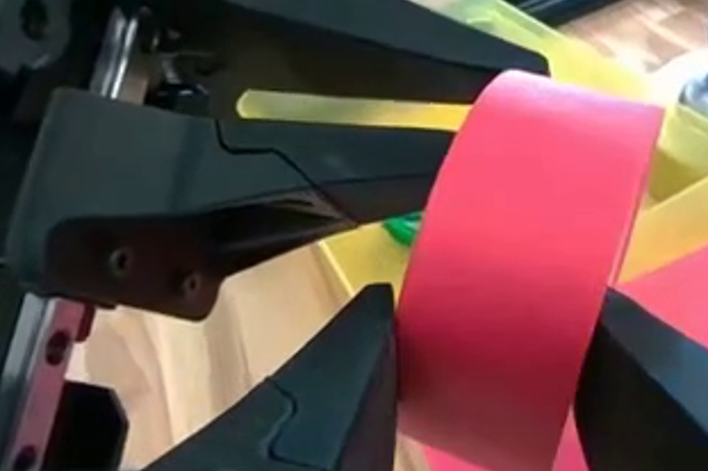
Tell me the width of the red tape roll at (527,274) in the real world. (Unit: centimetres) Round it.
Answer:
2 cm
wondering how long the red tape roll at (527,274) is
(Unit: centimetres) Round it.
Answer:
5 cm
